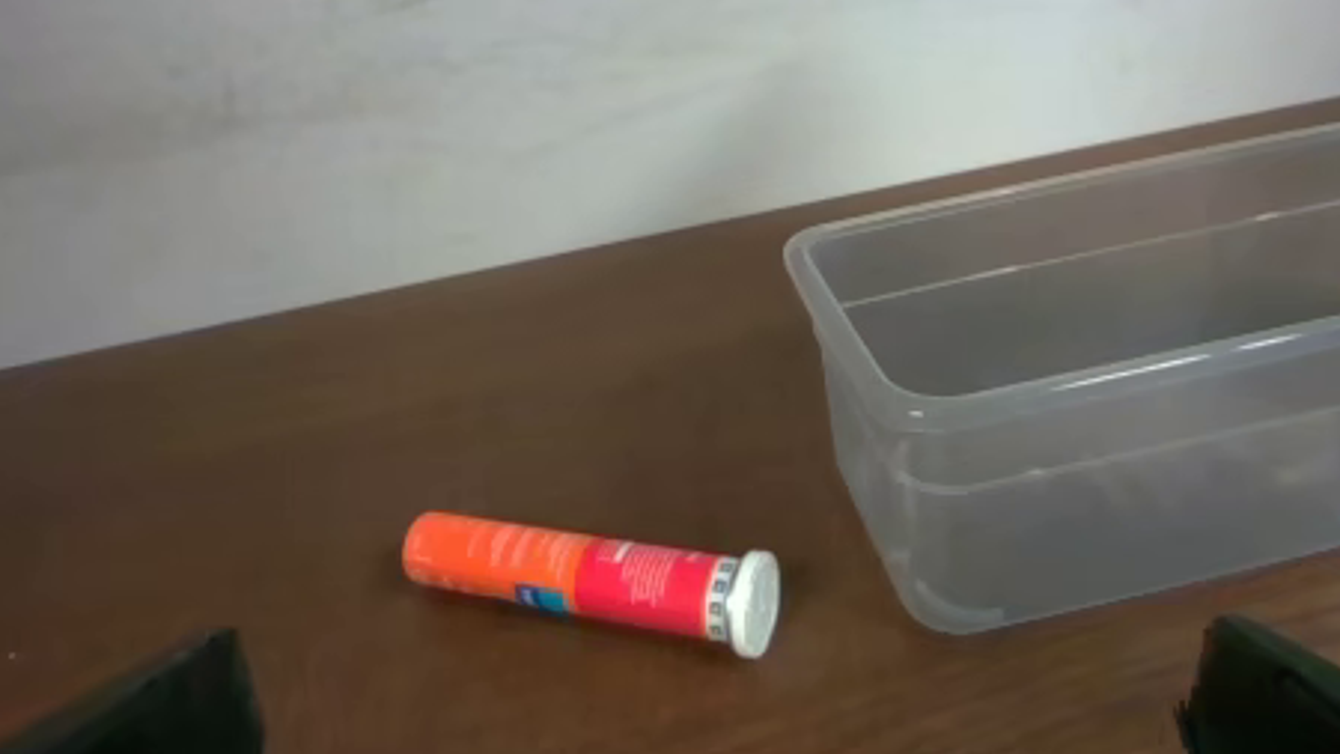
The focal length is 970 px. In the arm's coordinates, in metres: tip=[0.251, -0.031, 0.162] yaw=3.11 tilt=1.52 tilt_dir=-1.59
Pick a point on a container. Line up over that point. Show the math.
Container: at (1124, 433)
Going straight down, the gripper lands: below the image
Error right in the image ≈ 0.099 m
Error up in the image ≈ 0.157 m
Image right, in the arm's axes = (cos(yaw), sin(yaw)) = (cos(3.11), sin(3.11)) = (-1.000, 0.032)
Image up, in the arm's axes = (-sin(yaw), cos(yaw)) = (-0.032, -1.000)
Move = error right · image right + error up · image up = 0.099 · (-1.000, 0.032) + 0.157 · (-0.032, -1.000) = (-0.104, -0.154) m
New position = tip + move = (0.251, -0.031) + (-0.104, -0.154) = (0.147, -0.185) m
Length of the move = √((-0.104)² + (-0.154)²) = 0.186 m
Lined up before moving (within 0.02 m)? 0.186 ≥ 0.02, so no
